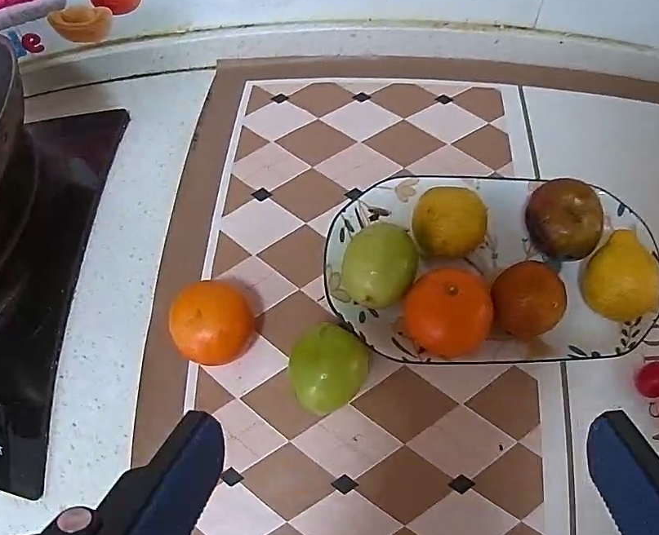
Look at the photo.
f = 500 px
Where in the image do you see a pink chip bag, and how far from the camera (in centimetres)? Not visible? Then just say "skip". skip
